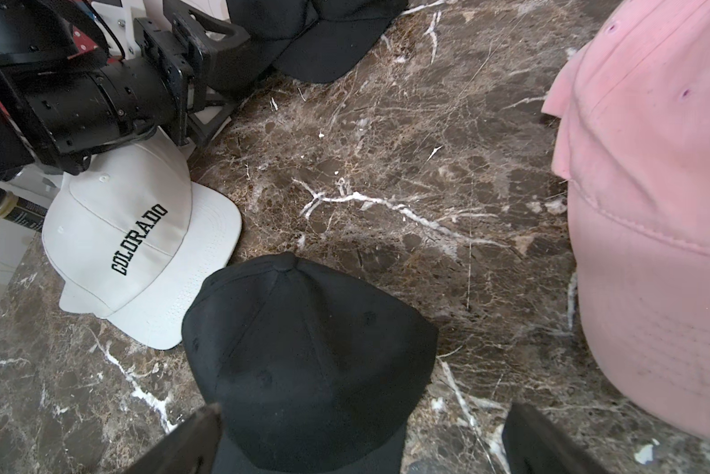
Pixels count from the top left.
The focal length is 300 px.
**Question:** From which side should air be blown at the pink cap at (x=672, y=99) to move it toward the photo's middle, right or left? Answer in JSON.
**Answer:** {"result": "right"}

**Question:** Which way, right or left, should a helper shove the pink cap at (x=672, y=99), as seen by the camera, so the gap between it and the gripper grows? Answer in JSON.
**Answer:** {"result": "right"}

